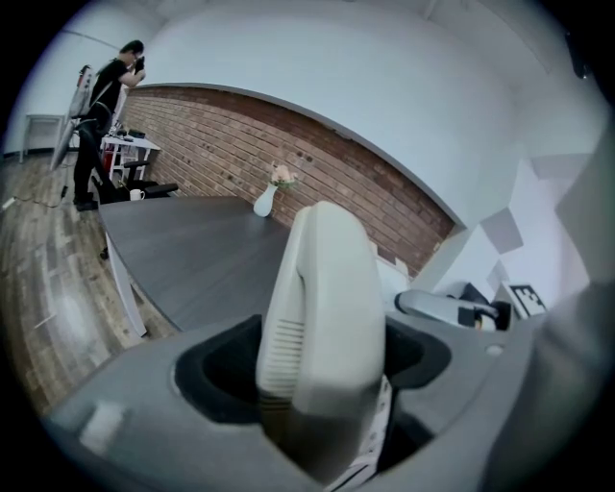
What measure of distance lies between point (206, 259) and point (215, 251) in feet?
0.177

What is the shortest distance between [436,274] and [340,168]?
926 millimetres

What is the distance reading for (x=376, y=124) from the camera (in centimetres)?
59.8

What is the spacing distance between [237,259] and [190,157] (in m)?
1.219

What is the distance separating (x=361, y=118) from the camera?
0.600 m

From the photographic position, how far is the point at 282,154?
2.717 ft

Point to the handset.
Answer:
(322, 317)

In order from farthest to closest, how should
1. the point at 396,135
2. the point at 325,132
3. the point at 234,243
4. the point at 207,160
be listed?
the point at 207,160, the point at 325,132, the point at 396,135, the point at 234,243

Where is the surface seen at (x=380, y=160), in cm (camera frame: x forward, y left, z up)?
(76.1, -41.7, 51.2)

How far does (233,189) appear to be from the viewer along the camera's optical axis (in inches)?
36.76

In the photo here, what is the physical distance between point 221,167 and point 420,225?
1463mm

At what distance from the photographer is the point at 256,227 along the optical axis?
700mm

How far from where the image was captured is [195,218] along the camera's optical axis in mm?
461

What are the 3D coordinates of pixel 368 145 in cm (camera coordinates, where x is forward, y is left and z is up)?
(68.1, -31.7, 55.3)

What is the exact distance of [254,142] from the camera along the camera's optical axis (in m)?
0.824

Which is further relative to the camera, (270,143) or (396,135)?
(270,143)

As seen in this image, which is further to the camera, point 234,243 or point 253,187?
point 253,187

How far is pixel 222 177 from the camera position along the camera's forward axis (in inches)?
36.17
